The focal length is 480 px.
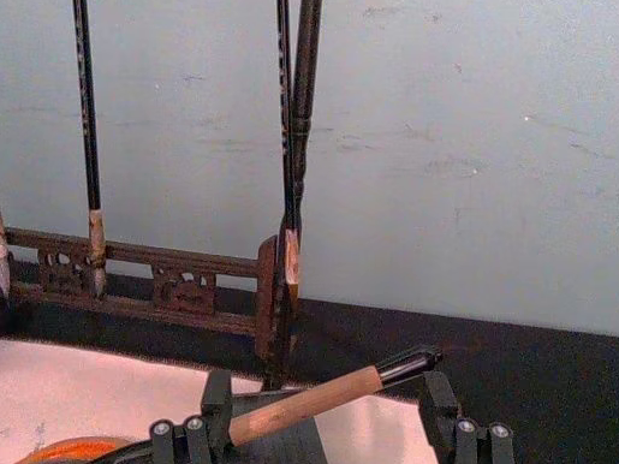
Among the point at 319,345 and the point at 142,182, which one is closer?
the point at 319,345

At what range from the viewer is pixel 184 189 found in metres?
0.499

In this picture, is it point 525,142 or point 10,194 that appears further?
point 10,194

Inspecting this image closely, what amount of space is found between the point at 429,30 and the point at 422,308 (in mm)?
275

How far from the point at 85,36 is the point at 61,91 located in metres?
0.224

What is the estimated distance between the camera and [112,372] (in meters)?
0.372

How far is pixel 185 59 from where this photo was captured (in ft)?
1.489

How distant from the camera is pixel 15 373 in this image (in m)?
0.364

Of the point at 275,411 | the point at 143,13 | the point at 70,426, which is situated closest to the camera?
the point at 275,411

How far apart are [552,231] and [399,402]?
0.234 m

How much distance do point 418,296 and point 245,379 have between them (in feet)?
0.708

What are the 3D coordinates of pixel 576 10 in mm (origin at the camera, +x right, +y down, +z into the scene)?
(223, -185, 395)

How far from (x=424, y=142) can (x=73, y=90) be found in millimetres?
356

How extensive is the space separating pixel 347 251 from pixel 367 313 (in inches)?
2.61

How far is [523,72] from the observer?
0.417m

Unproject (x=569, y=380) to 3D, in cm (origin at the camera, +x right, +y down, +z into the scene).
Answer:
(22.1, 12.7, 40.1)

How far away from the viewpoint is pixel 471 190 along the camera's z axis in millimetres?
458

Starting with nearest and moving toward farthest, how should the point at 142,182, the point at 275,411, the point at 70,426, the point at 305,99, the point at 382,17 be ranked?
the point at 275,411 < the point at 305,99 < the point at 70,426 < the point at 382,17 < the point at 142,182

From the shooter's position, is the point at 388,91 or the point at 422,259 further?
the point at 422,259

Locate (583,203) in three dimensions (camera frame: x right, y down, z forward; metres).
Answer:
(0.259, -0.027, 0.447)

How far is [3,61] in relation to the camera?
0.480 metres

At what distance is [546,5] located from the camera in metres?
0.397

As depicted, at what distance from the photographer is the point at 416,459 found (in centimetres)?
31.0
